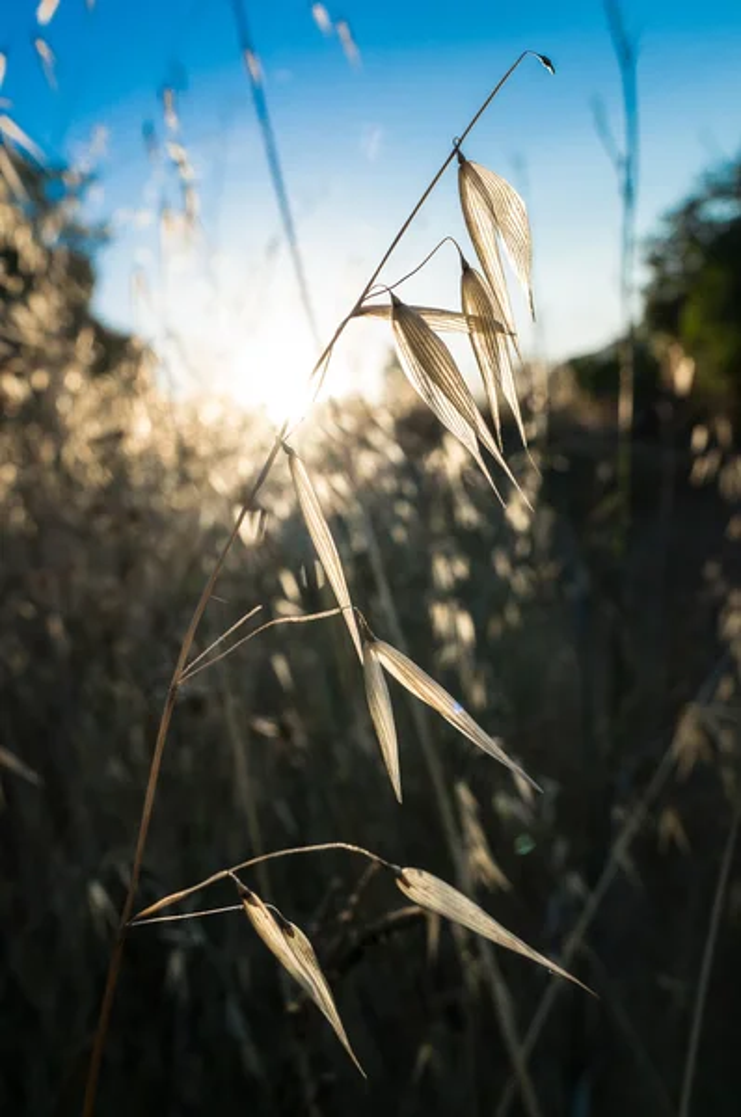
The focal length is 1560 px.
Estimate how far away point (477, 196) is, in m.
0.173
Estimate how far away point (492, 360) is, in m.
0.170
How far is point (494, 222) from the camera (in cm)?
17.3
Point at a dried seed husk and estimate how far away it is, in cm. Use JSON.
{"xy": [323, 542], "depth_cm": 16.3}
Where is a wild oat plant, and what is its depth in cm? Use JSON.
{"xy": [375, 648], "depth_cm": 17.2}
